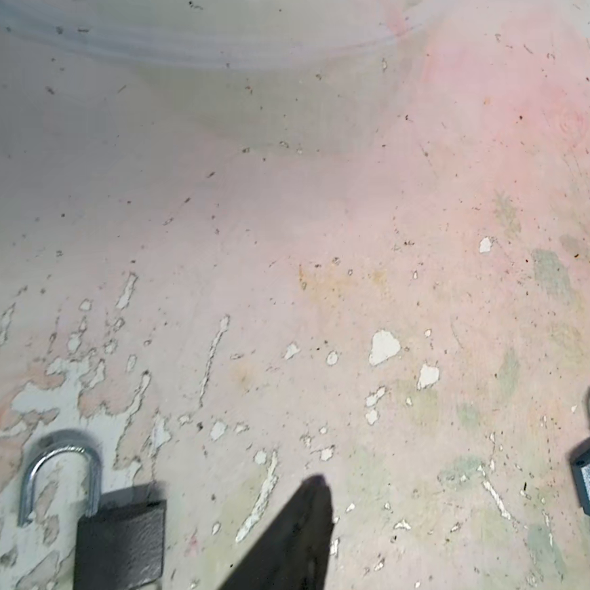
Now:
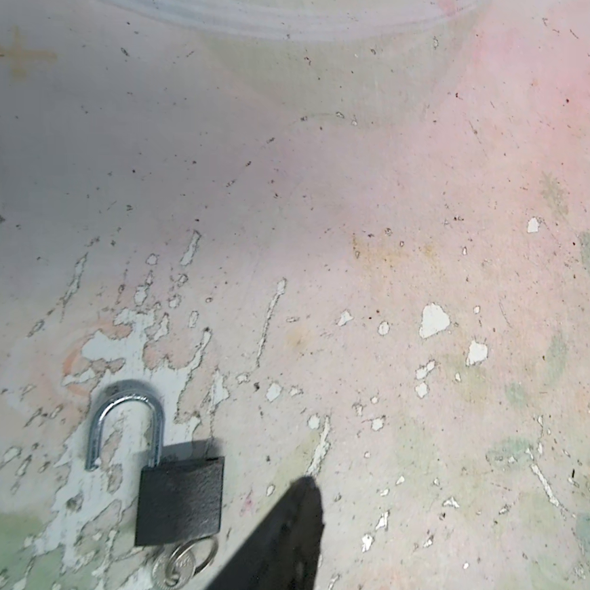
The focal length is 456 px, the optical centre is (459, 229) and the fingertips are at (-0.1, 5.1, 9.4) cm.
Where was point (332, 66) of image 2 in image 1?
[275, 94]
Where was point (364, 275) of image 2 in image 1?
[311, 306]
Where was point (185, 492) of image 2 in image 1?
[124, 541]
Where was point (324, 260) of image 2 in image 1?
[269, 294]
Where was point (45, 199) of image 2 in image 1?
out of view
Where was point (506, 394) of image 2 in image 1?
[458, 414]
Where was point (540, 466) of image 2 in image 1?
[492, 482]
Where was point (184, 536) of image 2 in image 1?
[125, 584]
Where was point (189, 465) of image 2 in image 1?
[129, 512]
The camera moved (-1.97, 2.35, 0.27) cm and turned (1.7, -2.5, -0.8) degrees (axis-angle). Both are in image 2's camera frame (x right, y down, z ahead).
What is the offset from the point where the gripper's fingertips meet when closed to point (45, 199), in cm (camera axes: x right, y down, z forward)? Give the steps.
In image 1: out of view, so can't triangulate
Estimated depth ≈ 20.0 cm
Right of the camera = (x − centre x) × depth / focal length = (45 − 459) × 20.0 / 456 = -18.2 cm
Down from the camera = (y − centre y) × depth / focal length = (199 − 229) × 20.0 / 456 = -1.3 cm
Offset = (right, down, depth) − fingertips = (-18.2, -1.3, 20.0) − (-0.1, 5.1, 9.4) = (-18.1, -6.4, 10.6) cm
Between the fingers? no
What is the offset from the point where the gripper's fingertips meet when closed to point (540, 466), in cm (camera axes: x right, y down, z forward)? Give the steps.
In image 1: (492, 482)
Lens distortion: small, but non-square pixels can throw off triangulation
Estimated depth ≈ 29.6 cm
Right of the camera ≈ 5.2 cm
Down from the camera ≈ 14.3 cm
Offset = (right, down, depth) − fingertips = (5.2, 14.3, 29.6) − (-0.1, 5.1, 9.4) = (5.3, 9.2, 20.2) cm
Between the fingers? no
